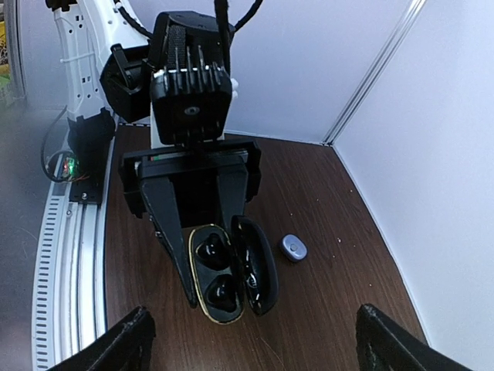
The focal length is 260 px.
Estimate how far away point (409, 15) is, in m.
0.584
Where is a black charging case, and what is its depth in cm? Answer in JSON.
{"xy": [234, 268], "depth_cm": 12.7}
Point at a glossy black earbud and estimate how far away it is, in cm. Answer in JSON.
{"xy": [221, 290], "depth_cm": 11.6}
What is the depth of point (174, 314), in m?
0.380
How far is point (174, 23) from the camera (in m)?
0.174
